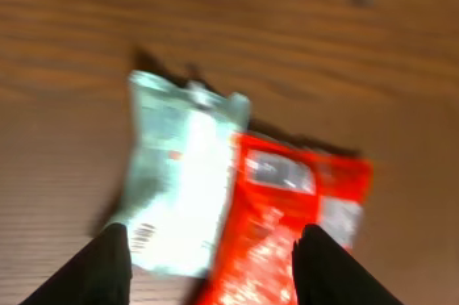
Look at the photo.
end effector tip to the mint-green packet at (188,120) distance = 0.179 m
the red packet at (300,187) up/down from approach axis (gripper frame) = 0.111 m down
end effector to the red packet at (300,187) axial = 0.162 m
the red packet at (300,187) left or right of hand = right
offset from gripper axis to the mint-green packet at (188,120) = 0.012 m left and 0.062 m down
